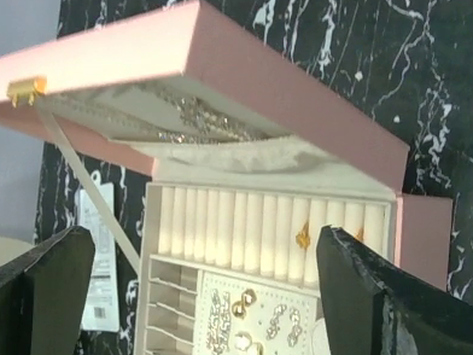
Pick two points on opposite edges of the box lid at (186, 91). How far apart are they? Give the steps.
Physical size ≈ 20.0 cm
Endpoints: (42, 43), (404, 164)
Size in pixels = sqrt((404 - 42)^2 + (164 - 43)^2) = 382 px
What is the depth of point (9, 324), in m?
0.093
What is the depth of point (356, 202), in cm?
32.1
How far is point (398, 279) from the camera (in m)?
0.100
